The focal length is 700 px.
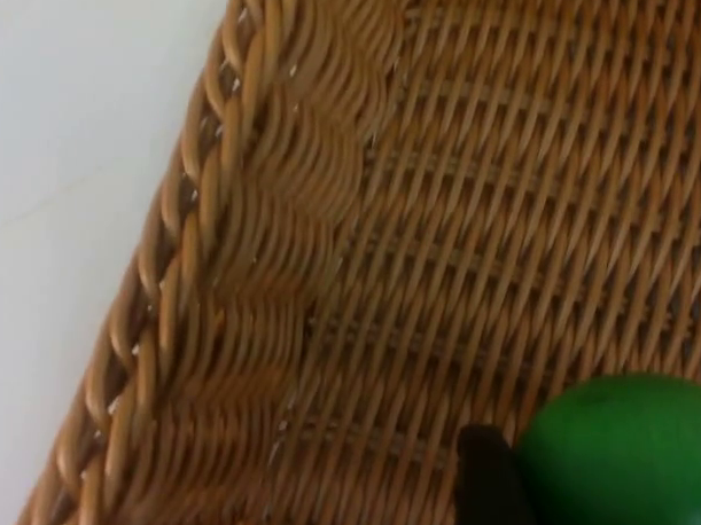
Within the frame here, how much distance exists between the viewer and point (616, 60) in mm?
205

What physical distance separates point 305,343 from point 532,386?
0.194 feet

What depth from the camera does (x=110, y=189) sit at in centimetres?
20.7

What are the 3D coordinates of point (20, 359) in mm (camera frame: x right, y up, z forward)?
(-89, -26, 191)

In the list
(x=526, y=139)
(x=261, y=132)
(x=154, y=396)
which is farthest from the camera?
(x=526, y=139)

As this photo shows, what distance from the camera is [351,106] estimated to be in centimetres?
18.3

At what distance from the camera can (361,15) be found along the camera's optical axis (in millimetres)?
183

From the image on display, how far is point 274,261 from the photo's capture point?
0.16 metres

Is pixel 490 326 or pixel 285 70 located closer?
pixel 285 70

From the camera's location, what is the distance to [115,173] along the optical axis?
208 millimetres

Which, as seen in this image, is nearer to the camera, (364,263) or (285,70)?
(285,70)

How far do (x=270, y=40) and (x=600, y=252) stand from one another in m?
0.10

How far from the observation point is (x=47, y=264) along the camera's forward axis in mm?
200

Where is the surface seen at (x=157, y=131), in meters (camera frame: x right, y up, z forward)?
(-0.057, 0.039, 0.212)

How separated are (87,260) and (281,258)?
0.07m

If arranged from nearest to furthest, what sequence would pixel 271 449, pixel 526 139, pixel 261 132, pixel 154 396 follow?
pixel 154 396, pixel 261 132, pixel 271 449, pixel 526 139

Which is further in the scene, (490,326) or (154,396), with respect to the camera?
(490,326)

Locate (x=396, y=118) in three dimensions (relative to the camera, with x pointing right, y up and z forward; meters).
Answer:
(0.013, 0.041, 0.201)

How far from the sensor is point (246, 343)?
0.15 metres

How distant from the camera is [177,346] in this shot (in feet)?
0.44

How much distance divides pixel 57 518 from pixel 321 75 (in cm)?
10.8

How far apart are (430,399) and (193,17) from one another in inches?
5.49

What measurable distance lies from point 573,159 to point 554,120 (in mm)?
12
